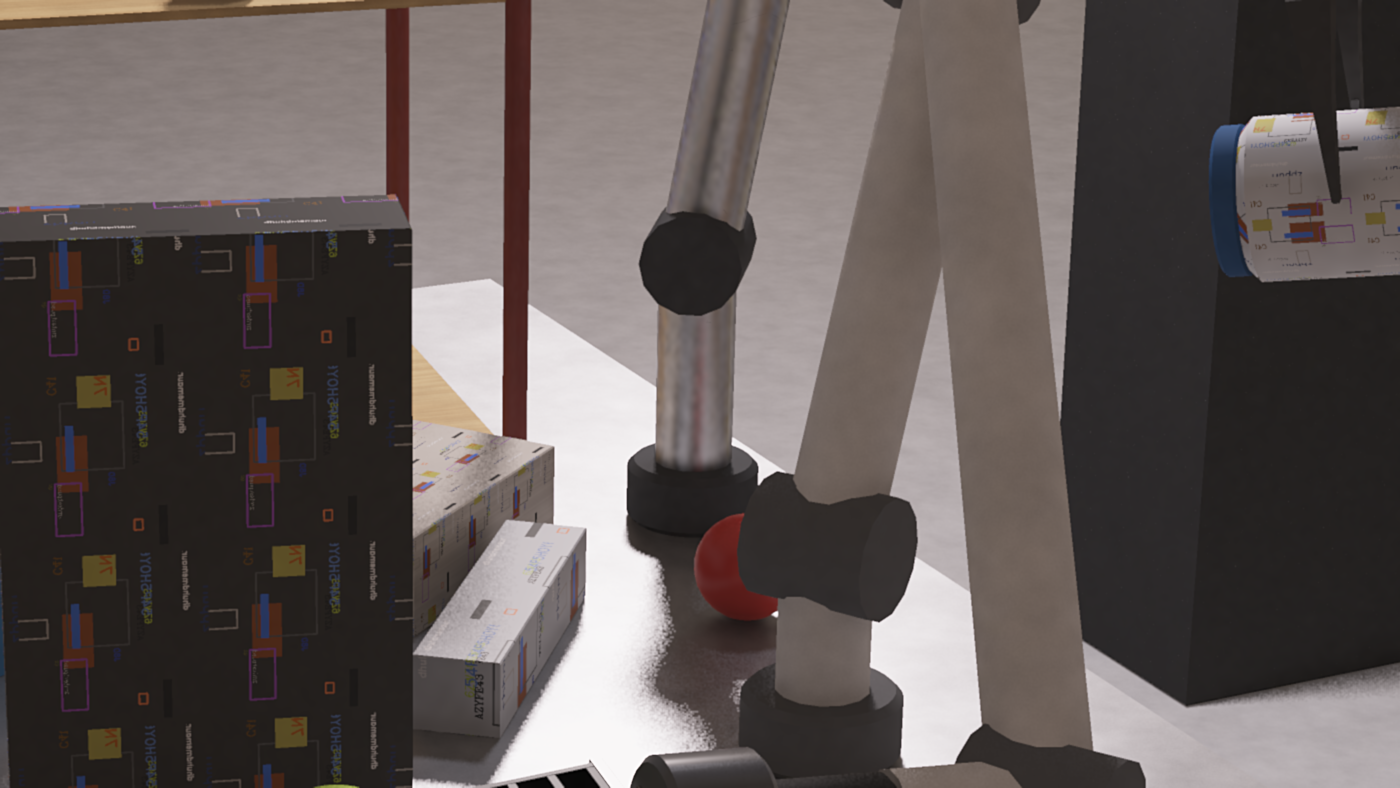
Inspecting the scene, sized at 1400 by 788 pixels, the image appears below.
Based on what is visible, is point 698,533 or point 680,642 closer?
point 680,642

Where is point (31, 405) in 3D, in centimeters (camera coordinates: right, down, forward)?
(-29.1, 0.5, 156.7)

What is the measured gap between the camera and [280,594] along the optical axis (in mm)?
1619

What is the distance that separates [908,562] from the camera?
5.650ft

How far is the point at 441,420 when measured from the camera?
85.95 inches

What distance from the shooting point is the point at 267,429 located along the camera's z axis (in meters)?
1.592

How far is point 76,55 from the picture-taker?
6.390m

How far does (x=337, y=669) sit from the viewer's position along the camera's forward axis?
1.636 meters

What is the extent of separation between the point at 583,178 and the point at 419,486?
149.36 inches

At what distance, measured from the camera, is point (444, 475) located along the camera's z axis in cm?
194.5

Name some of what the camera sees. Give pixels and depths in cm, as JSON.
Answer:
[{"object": "jar", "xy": [1293, 199], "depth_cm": 190.5}]

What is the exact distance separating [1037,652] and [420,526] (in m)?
0.466

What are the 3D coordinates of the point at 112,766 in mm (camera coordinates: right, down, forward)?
(-266, 169, 1629)

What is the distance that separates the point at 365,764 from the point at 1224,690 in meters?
2.272

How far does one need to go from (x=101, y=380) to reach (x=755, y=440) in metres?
3.000

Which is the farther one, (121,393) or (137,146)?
(137,146)

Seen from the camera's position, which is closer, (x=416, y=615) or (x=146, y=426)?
(x=146, y=426)

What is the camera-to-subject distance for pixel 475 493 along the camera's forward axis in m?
1.920
